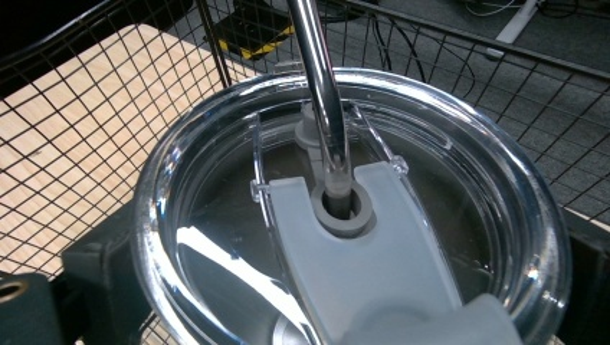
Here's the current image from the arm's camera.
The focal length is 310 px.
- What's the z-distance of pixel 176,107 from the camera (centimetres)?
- Depth: 34.4 centimetres.
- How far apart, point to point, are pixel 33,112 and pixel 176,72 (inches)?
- roughly 6.5 inches
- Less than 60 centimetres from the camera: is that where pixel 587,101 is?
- No.
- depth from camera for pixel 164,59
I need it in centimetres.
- It's roughly 39.4 centimetres from the lens.
